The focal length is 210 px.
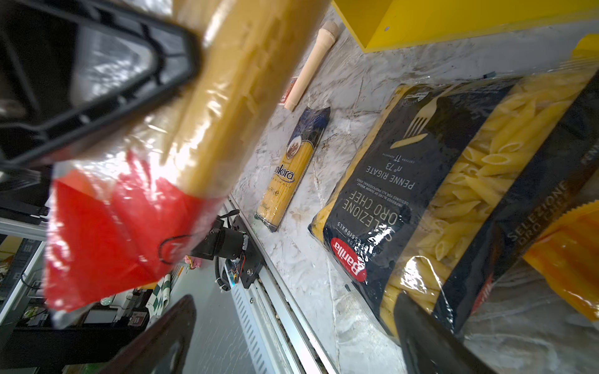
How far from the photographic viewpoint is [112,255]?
9.9 cm

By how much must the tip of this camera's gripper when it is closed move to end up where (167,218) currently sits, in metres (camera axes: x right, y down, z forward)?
(-0.057, -0.036, 0.001)

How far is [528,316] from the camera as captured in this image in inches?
6.56

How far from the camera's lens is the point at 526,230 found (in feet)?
0.47

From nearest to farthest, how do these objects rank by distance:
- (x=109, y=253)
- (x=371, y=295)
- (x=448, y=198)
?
(x=109, y=253) → (x=448, y=198) → (x=371, y=295)

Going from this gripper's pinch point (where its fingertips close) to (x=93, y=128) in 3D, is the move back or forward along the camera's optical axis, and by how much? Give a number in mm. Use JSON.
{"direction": "back", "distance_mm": 17}

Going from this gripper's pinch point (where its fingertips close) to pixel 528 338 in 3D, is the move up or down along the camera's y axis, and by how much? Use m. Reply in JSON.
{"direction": "down", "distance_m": 0.061}

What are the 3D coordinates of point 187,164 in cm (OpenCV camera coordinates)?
(-4.4, -0.8, 8.6)

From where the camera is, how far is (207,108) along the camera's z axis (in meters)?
0.08

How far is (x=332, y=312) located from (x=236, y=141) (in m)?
0.28

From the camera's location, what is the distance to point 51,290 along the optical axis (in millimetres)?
88

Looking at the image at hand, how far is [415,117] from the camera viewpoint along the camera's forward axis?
225 mm

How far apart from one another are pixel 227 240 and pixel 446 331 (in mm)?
456

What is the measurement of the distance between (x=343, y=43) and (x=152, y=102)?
578mm

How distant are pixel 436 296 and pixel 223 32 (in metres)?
0.20

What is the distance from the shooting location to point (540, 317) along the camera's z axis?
0.533 ft

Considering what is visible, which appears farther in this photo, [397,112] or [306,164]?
[306,164]

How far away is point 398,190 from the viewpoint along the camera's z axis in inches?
8.08

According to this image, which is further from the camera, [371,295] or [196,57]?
[371,295]

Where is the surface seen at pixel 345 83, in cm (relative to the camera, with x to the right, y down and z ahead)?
(11.2, -20.9, 46.1)

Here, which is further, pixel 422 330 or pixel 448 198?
pixel 448 198

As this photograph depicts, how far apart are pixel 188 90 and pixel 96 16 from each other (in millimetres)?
33

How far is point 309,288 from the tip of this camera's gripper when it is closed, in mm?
258

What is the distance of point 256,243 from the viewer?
19.10 inches

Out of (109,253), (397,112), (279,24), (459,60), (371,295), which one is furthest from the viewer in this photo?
(459,60)

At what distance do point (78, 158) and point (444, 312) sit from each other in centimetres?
22.9

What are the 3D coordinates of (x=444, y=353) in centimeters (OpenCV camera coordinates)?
(4.6, 4.8, 6.4)
